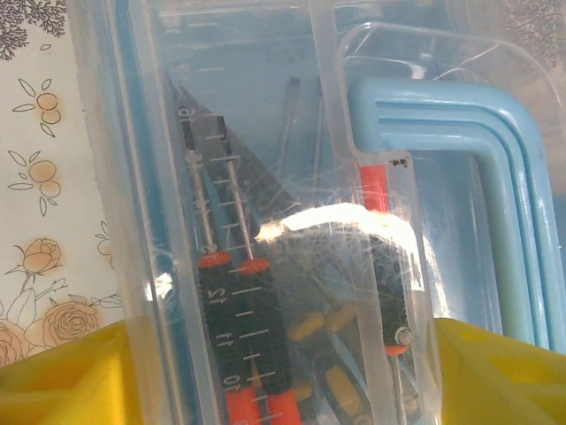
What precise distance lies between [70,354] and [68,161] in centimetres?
14.6

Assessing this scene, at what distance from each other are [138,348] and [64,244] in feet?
0.455

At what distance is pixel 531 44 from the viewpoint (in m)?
0.262

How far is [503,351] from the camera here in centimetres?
6.9

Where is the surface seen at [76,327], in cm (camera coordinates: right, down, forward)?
(-11.3, 6.1, 18.4)

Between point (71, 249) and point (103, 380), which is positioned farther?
point (71, 249)

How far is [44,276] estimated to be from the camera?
0.591 ft

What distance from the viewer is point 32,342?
179mm

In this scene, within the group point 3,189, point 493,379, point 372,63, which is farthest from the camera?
point 372,63

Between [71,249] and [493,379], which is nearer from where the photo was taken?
[493,379]

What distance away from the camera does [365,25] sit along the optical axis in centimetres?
22.4

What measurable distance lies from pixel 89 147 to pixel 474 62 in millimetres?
263

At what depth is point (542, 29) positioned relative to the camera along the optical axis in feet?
0.866

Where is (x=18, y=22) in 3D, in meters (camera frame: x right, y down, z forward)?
(-0.139, -0.099, 0.178)

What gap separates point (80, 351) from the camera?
7.1 cm

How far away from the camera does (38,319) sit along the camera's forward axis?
0.588 ft

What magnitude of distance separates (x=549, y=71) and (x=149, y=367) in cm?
33.6
